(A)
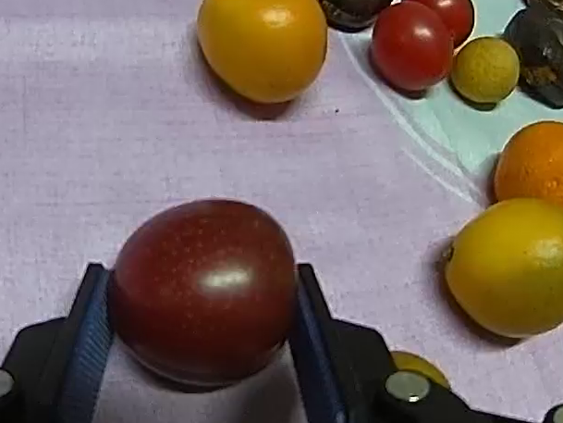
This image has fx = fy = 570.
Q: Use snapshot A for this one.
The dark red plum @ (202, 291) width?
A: 1.4 inches
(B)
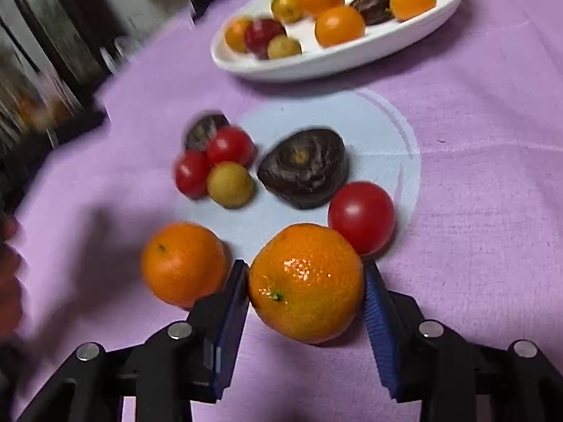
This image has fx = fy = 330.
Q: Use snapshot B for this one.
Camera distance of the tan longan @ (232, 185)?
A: 7.0 inches
